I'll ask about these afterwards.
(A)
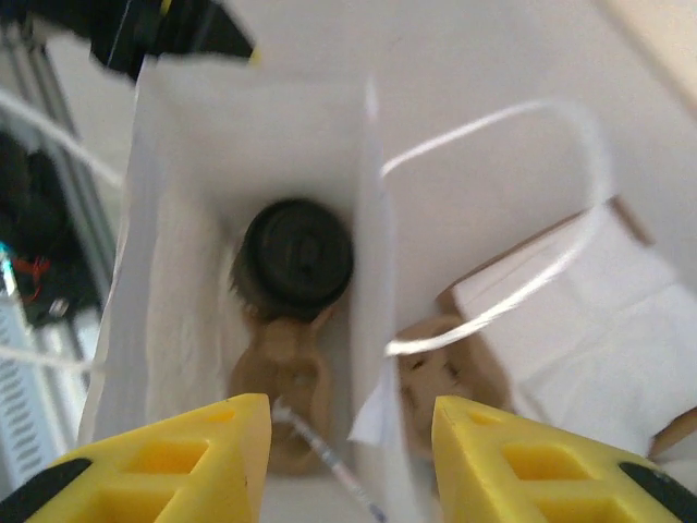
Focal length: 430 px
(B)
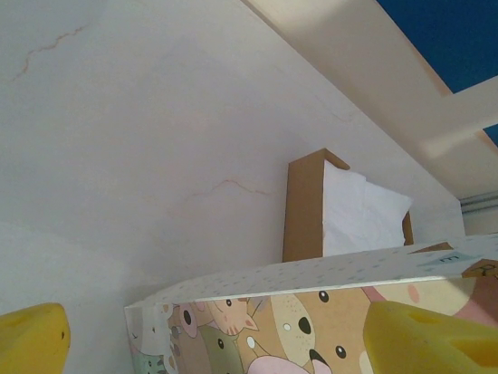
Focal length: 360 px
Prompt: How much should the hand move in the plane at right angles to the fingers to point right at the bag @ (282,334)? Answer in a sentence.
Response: Aiming the tool tip at the bag @ (282,334) without moving forward requires 3.1 cm to the right and 5.7 cm down.

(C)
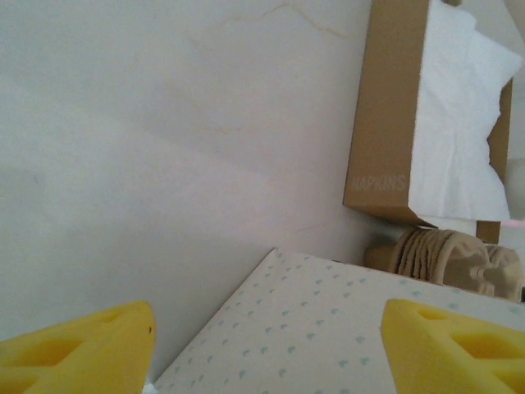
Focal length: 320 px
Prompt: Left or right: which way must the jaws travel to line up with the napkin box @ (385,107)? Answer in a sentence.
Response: Relative to the end effector, the napkin box @ (385,107) falls on the right.

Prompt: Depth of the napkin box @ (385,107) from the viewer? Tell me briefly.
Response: The napkin box @ (385,107) is at a depth of 26.0 cm.

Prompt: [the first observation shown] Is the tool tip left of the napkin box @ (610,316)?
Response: Yep.

